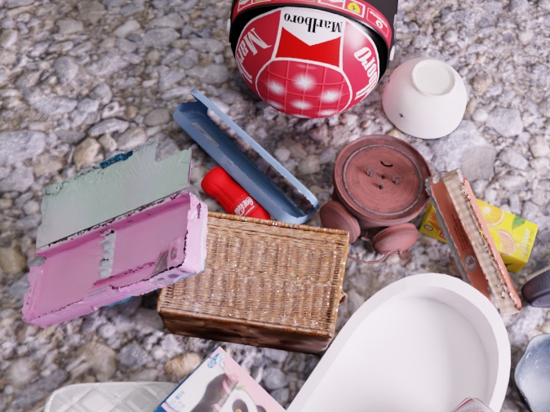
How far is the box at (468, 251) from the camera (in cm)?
87.6
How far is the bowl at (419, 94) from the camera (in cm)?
99.1
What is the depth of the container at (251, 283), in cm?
79.7
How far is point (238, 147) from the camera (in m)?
0.864
